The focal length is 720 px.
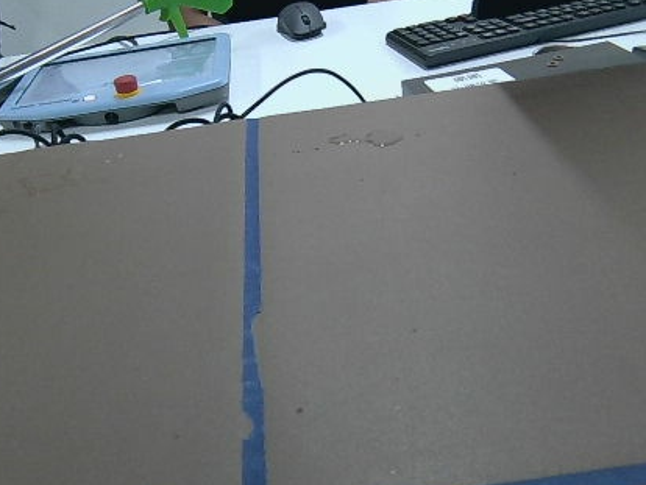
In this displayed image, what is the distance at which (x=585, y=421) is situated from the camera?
29.8cm

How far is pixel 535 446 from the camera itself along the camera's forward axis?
290mm

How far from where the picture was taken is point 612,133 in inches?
20.25

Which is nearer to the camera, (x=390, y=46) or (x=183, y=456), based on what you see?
(x=183, y=456)

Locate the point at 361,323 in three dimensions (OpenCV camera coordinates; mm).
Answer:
(19, 41, 365)

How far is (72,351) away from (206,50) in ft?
2.398

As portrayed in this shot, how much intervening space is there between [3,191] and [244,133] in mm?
189

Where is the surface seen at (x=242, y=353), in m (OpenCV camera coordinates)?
(-0.040, 0.055, 0.356)

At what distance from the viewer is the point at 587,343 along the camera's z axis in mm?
336

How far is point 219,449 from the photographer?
0.304 meters

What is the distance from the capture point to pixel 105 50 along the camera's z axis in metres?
1.093

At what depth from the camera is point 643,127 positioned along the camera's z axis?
1.693 ft

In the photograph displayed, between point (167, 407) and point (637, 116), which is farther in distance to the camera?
point (637, 116)

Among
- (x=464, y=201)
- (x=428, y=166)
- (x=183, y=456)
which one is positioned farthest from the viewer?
(x=428, y=166)

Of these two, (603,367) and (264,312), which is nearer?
(603,367)

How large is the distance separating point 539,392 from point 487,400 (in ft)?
0.074

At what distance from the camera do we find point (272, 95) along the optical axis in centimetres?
92.7

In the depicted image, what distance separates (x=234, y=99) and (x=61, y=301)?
1.871 ft

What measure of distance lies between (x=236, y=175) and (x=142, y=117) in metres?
0.427

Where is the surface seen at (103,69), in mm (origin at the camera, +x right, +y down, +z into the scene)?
(-306, -242, 1000)

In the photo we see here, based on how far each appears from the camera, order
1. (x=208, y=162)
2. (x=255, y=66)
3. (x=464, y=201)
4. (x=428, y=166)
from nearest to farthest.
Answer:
1. (x=464, y=201)
2. (x=428, y=166)
3. (x=208, y=162)
4. (x=255, y=66)

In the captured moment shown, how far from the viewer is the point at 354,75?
957mm

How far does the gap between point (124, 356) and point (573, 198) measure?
0.918 ft
